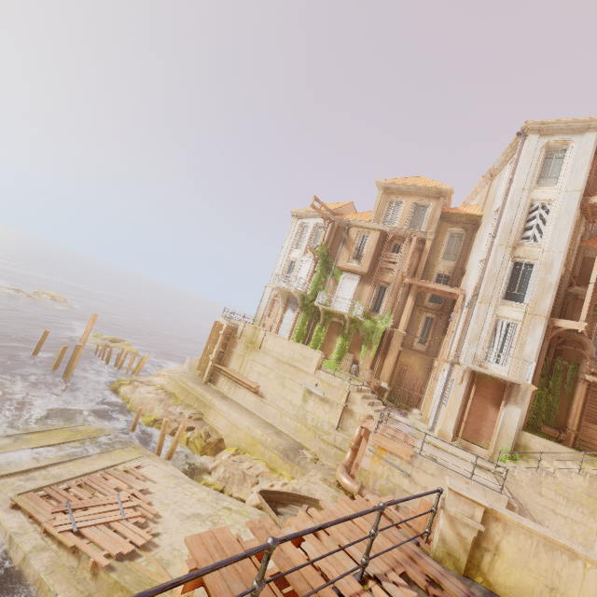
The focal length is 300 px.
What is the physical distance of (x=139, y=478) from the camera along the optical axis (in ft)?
45.9

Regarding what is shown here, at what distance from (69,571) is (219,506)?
215 inches

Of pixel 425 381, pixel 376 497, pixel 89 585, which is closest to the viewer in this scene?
pixel 376 497

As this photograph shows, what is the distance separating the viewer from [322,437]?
685 inches

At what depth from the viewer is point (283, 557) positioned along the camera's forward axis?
3666 millimetres

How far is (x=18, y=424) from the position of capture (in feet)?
51.7

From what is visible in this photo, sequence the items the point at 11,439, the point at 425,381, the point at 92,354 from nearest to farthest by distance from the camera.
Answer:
the point at 11,439 → the point at 425,381 → the point at 92,354

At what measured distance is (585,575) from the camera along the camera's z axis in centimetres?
428

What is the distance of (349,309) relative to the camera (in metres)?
23.7

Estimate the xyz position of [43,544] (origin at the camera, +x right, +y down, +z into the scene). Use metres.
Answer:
(-8.13, 7.84, 9.52)

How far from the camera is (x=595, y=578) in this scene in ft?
13.9

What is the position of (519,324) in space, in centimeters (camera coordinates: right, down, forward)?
(1283, 149, 1736)

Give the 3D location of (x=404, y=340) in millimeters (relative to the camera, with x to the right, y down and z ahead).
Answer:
(8828, 3539, 24891)

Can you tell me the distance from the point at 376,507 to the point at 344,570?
90 cm

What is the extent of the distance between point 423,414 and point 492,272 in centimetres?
1047

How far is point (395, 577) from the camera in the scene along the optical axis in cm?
400

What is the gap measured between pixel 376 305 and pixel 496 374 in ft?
35.2

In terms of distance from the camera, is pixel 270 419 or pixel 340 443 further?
pixel 270 419

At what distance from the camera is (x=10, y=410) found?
17.0 metres

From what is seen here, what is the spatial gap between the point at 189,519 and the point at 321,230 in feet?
79.3

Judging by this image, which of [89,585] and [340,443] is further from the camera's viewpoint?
[340,443]

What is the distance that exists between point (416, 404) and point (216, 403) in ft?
49.2

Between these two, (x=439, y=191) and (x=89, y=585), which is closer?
(x=89, y=585)
